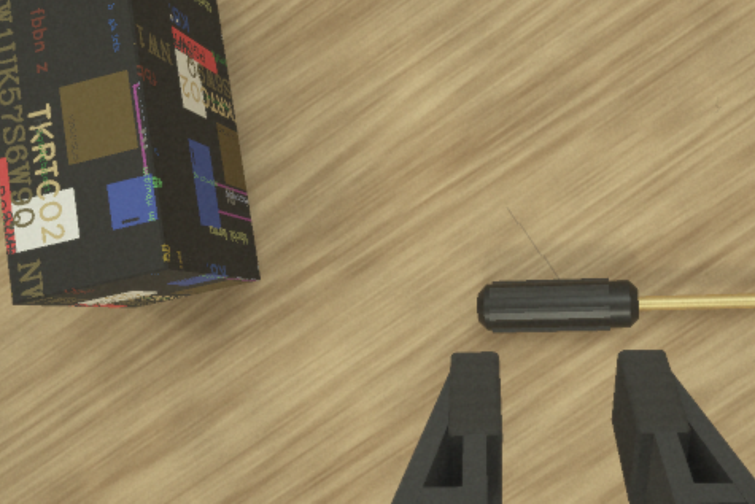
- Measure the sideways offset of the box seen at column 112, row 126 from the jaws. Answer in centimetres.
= left: 12.7
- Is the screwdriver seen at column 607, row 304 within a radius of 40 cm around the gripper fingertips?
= yes
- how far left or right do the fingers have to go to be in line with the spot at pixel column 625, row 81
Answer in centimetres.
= right: 4.6
